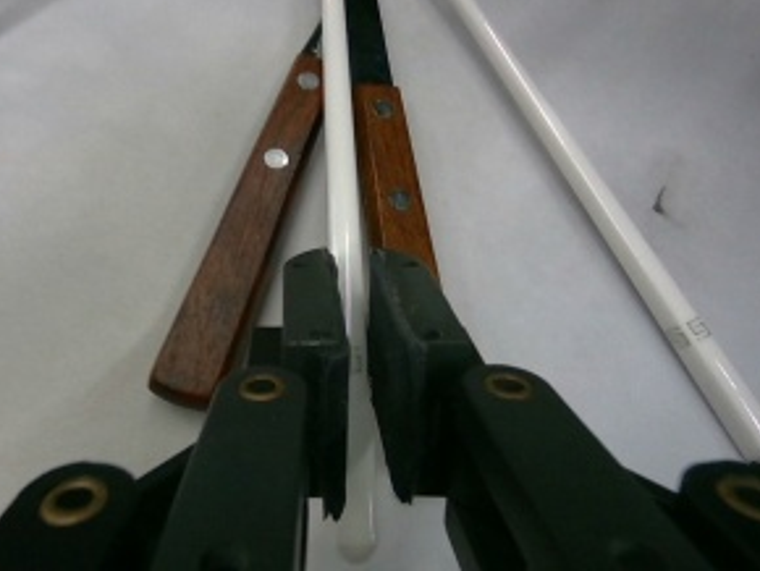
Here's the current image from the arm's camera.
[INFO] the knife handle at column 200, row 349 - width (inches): 0.5
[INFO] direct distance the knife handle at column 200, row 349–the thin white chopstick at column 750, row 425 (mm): 123
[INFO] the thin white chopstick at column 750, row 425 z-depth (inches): 4.9
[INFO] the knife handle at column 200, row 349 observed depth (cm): 12.0
